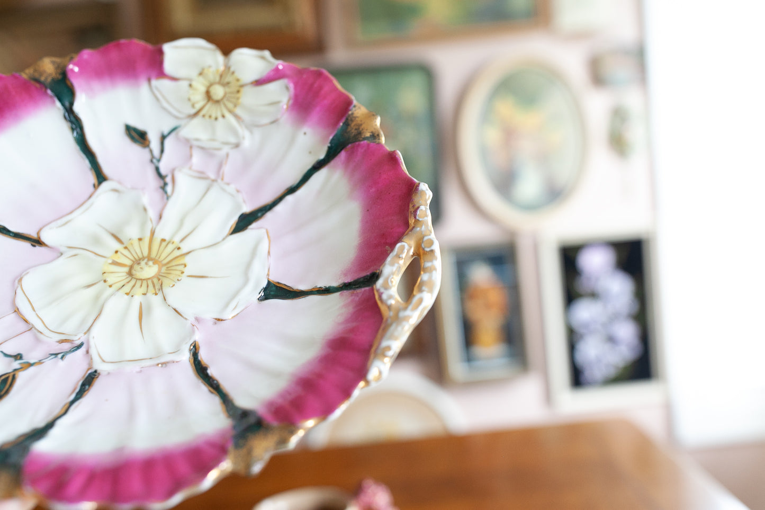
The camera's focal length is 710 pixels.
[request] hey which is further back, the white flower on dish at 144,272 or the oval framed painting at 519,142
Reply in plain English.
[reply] The oval framed painting sits farther back.
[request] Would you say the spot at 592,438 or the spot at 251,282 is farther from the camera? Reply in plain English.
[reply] My answer is the spot at 592,438.
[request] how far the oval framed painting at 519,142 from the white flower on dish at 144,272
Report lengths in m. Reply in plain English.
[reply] Just about 1.037 metres.
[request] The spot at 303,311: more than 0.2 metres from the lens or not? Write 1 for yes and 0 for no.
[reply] 1
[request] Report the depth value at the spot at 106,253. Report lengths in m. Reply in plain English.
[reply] It's 0.328 metres away.
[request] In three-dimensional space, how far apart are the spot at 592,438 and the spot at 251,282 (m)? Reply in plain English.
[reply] Around 0.433 metres.
